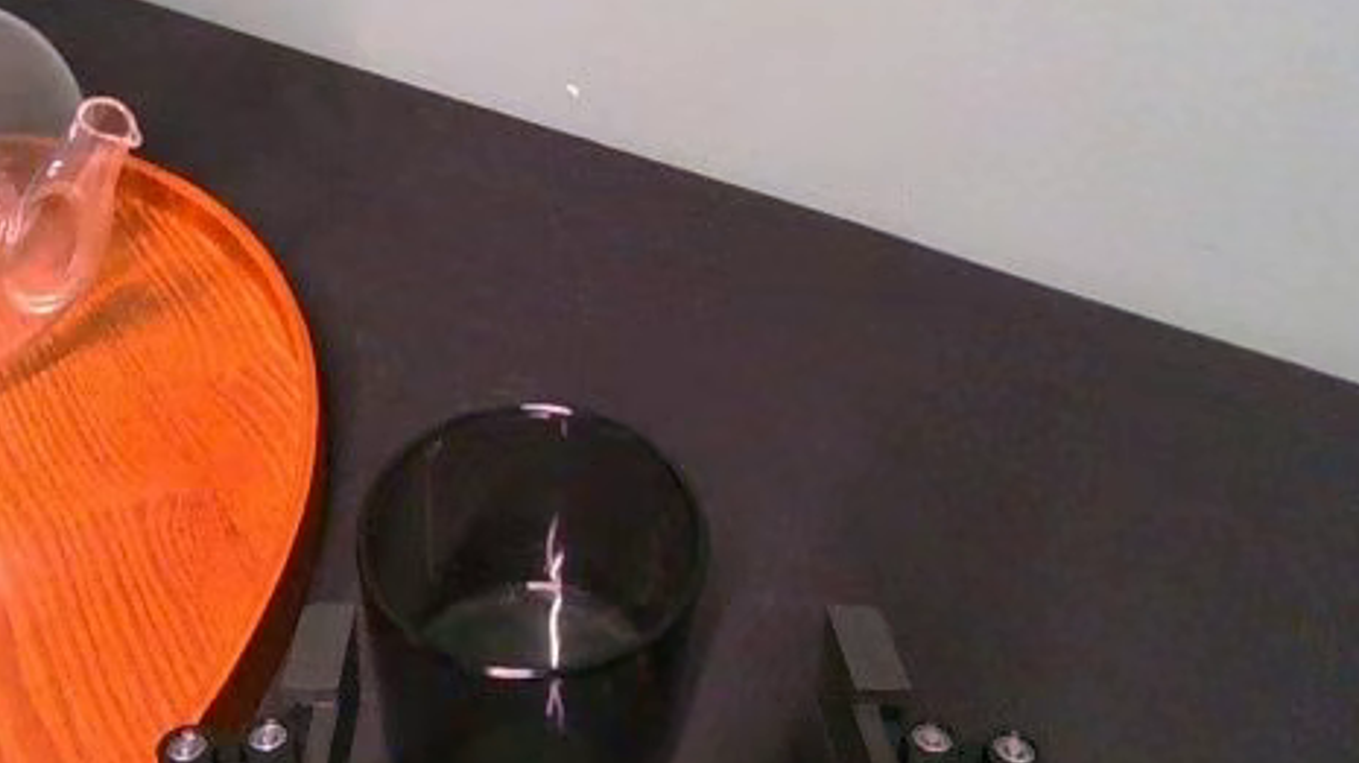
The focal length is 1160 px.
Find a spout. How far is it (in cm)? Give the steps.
Location: (59, 226)
Edges: (27, 191), (113, 219)
Size in the image = sqrt((113 - 27)**2 + (219 - 191)**2) = 90 px
Physical size ~ 2.2 cm
Distance from the camera = focal length * physical size / size in the image = 1160 * 2.2 / 90 = 28.4 cm
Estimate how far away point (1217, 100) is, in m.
0.32
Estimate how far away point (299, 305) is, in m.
0.36
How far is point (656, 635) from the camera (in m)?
0.20
